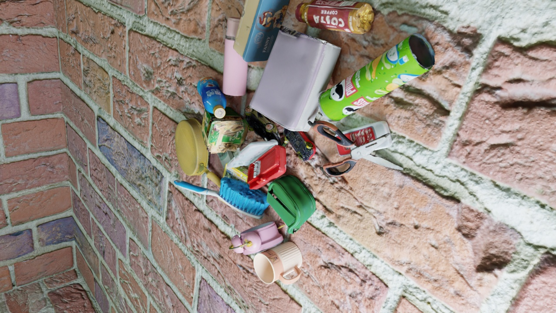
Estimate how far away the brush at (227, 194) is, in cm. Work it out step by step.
Edges: (174, 180), (262, 217)
True size across the view: about 27.8 cm
Size in pixels = sqrt((262 - 174)^2 + (217 - 180)^2) = 95 px
Focal length: about 400 px
Distance = focal length * true size / size in pixels = 400 * 27.8 / 95 = 117.1 cm
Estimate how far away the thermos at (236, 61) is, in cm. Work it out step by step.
Edges: (237, 18), (234, 96)
True size across the view: about 21.1 cm
Size in pixels = sqrt((237 - 234)^2 + (96 - 18)^2) = 78 px
Distance = focal length * true size / size in pixels = 400 * 21.1 / 78 = 108.2 cm
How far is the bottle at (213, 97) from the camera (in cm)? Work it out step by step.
Edges: (204, 77), (221, 118)
True size across the view: about 12.5 cm
Size in pixels = sqrt((221 - 204)^2 + (118 - 77)^2) = 44 px
Distance = focal length * true size / size in pixels = 400 * 12.5 / 44 = 113.6 cm
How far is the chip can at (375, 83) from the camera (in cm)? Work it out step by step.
Edges: (316, 116), (431, 44)
True size across the view: about 25.9 cm
Size in pixels = sqrt((431 - 316)^2 + (116 - 44)^2) = 136 px
Distance = focal length * true size / size in pixels = 400 * 25.9 / 136 = 76.2 cm
